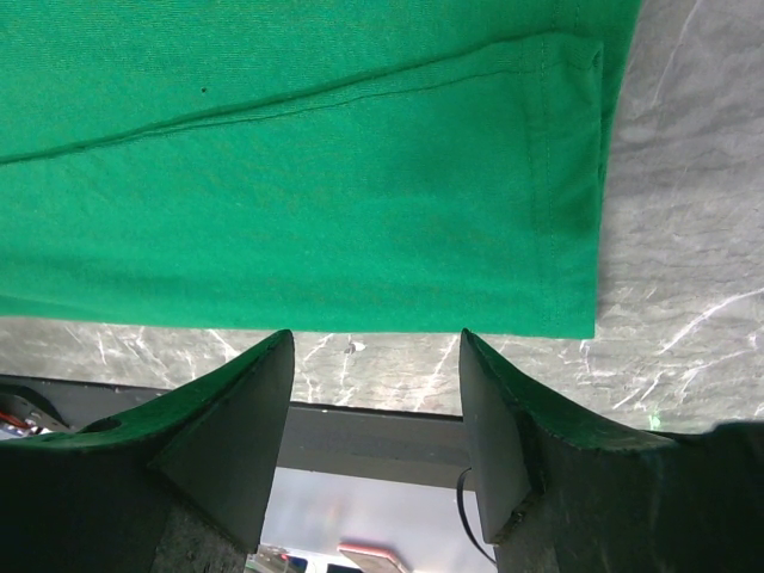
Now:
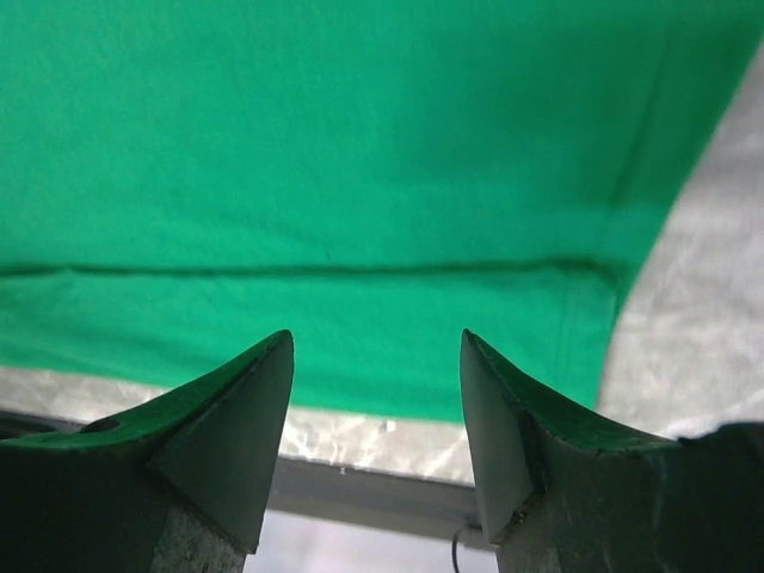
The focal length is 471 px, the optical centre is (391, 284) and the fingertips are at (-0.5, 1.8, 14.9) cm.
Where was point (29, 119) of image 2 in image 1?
out of view
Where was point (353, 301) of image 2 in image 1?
[258, 162]
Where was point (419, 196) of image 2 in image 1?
out of view
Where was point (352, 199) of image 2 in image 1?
out of view
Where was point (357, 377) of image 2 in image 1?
[298, 278]
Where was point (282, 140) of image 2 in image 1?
out of view
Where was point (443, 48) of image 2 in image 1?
out of view
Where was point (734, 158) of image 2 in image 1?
out of view
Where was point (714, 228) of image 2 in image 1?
out of view
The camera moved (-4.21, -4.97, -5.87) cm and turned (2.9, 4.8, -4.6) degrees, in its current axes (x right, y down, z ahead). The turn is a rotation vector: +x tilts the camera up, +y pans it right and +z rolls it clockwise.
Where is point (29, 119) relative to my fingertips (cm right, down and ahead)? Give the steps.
Same point in image 1: out of view, so can't triangulate
Depth ≈ 19.2 cm
Right of the camera ≈ -15.0 cm
Down from the camera ≈ -6.8 cm
From the fingertips = (right, down, depth) - fingertips = (-15.0, -6.8, 19.2) - (-0.5, 1.8, 14.9) = (-14.5, -8.6, 4.3) cm
Between the fingers? no
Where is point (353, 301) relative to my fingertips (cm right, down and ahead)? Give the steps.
Same point in image 1: (258, 162)
Lens distortion: small
Without the rotation = (258, 162) rotated by (-2.9, -4.8, 4.6) degrees = (226, 172)
Parallax in y = 172 - 301 = -129 px
Pixels from centre = 172 - 284 = -112 px
Depth = (focal length × move down - pixels from centre × move ahead) / parallax = (471 × (-4.97) - (-112) × (-5.87)) / (-129) = (-2340.87 - 657.44) / (-129) = -2998.31 / (-129) = 23.2 cm
Right of the camera = (x - centre x) × depth / focal length = (353 - 391) × 23.2 / 471 = -1.9 cm
Down from the camera = (y - centre y) × depth / focal length = (301 - 284) × 23.2 / 471 = 0.8 cm
From the fingertips = (right, down, depth) - fingertips = (-1.9, 0.8, 23.2) - (-0.5, 1.8, 14.9) = (-1.4, -1.0, 8.3) cm
Between the fingers? no
